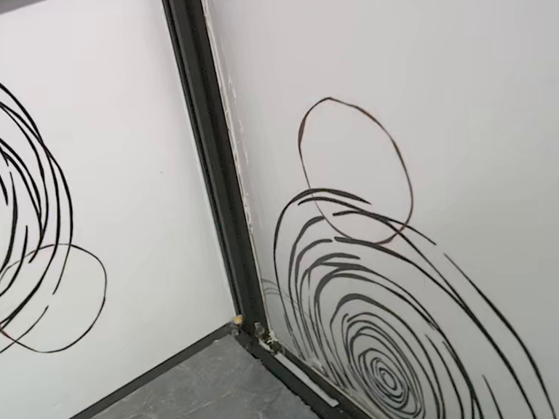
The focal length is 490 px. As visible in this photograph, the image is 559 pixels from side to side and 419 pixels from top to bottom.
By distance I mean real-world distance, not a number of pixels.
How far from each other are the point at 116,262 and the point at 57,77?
0.194 m

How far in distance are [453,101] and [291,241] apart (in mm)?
246

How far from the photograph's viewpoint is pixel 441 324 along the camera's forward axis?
0.384 metres

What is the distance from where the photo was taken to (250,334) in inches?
24.66

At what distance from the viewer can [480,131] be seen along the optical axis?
30.1cm

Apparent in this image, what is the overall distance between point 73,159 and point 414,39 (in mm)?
329

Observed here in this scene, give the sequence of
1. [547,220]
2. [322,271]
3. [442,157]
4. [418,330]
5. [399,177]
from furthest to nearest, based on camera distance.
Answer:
[322,271] > [418,330] > [399,177] > [442,157] > [547,220]

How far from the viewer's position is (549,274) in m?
0.300

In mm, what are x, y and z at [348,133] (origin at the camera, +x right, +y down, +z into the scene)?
(48, -53, 389)

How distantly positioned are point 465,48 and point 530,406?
21.8 centimetres

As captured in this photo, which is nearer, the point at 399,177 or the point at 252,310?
the point at 399,177

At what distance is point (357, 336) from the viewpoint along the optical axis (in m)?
0.483

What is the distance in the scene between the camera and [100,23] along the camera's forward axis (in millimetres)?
457

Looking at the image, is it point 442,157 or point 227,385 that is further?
point 227,385

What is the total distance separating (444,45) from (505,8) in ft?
0.123

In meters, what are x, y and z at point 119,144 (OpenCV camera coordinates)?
(-0.170, -0.063, 0.496)

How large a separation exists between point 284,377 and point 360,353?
0.271ft

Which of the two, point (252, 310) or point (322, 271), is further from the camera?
point (252, 310)

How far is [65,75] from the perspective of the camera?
0.448 meters

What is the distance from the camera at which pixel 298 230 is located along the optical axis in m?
0.500

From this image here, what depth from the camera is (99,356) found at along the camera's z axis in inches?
20.99

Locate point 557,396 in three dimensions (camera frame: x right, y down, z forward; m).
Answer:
(0.164, 0.108, 0.325)

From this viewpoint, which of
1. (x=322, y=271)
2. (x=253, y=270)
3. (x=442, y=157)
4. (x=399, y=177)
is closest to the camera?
(x=442, y=157)
